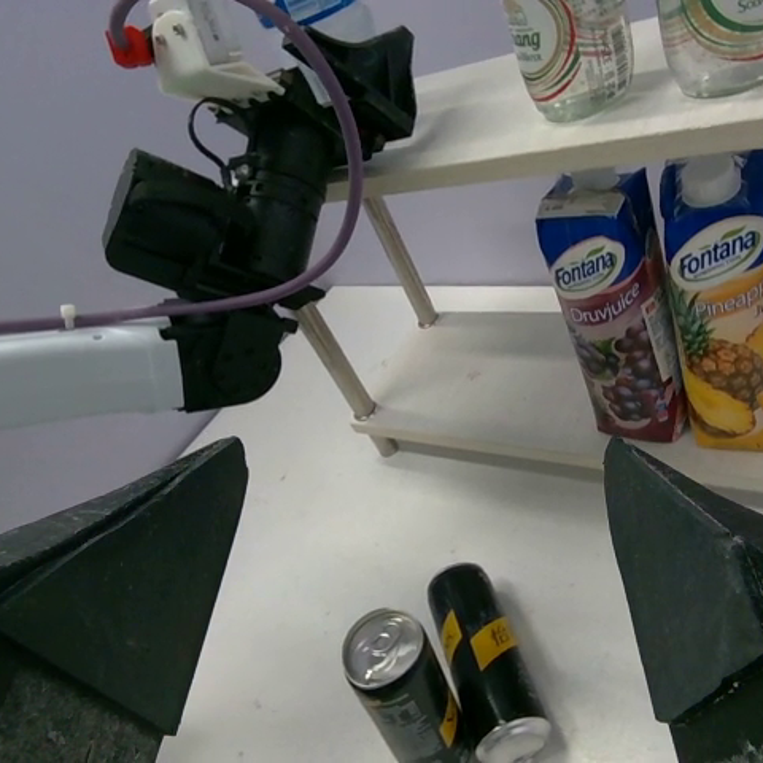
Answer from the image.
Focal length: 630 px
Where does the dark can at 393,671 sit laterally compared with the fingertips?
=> Left by 2.5 cm.
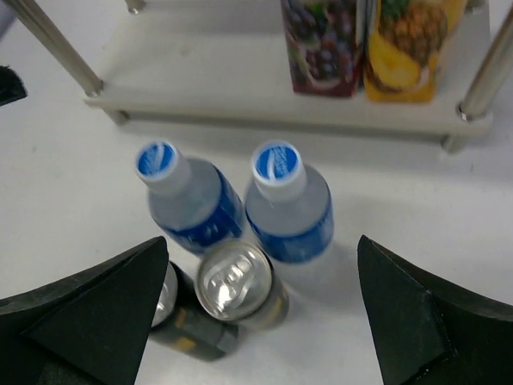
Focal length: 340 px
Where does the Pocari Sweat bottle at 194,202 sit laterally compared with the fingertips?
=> Left by 4.9 cm.
